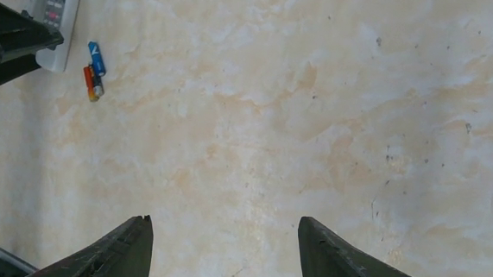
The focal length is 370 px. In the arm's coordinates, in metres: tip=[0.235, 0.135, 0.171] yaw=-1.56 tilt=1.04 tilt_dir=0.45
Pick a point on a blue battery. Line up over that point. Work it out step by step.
Blue battery: pixel (98, 66)
Going straight down, the gripper lands at: (350, 203)
Gap right in the image ≈ -0.292 m
Gap up in the image ≈ 0.153 m
Image right, in the arm's axes = (cos(yaw), sin(yaw)) = (cos(-1.56), sin(-1.56)) = (0.011, -1.000)
Image up, in the arm's axes = (-sin(yaw), cos(yaw)) = (1.000, 0.011)
Move = gap right * image right + gap up * image up = -0.292 * (0.011, -1.000) + 0.153 * (1.000, 0.011) = (0.150, 0.294) m
Target = tip + move = (0.235, 0.135) + (0.150, 0.294) = (0.385, 0.429) m
Length of the move = sqrt(0.150^2 + 0.294^2) = 0.330 m
Lined up to begin with (within 0.02 m)? 0.330 >= 0.02, so no
